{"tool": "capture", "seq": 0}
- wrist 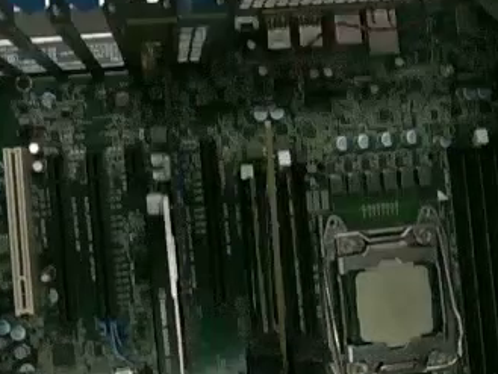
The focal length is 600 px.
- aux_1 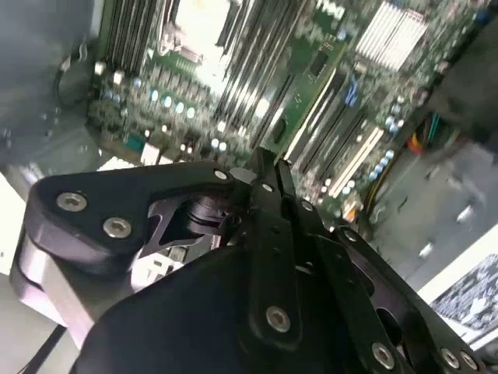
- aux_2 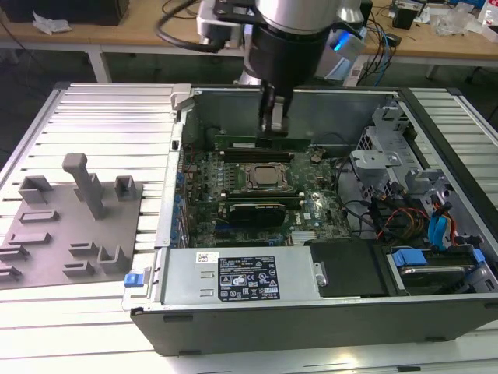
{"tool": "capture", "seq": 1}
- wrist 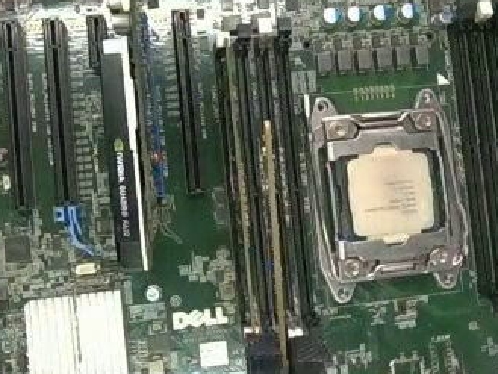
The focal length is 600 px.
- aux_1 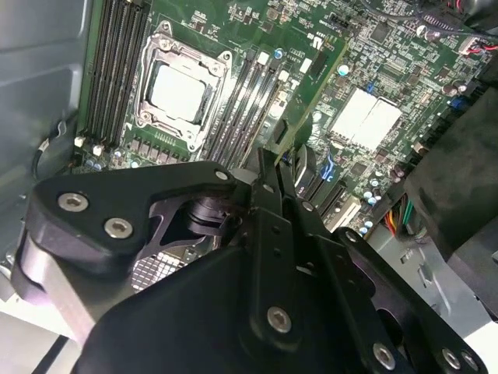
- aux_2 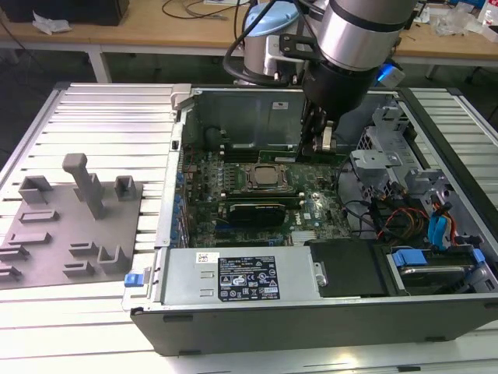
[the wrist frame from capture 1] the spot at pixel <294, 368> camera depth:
15 centimeters.
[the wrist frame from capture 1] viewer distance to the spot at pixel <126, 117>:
22 centimeters.
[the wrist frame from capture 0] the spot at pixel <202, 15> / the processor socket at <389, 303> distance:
20 centimeters.
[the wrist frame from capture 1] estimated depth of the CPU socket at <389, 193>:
30 centimeters.
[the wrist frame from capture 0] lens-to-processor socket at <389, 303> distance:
34 centimeters.
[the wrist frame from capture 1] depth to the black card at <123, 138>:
22 centimeters.
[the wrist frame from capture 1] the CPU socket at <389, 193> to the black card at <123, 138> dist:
14 centimeters.
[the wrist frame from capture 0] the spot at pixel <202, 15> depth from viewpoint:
22 centimeters.
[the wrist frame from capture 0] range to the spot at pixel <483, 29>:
35 centimeters.
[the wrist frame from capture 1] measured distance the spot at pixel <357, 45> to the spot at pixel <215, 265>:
13 centimeters.
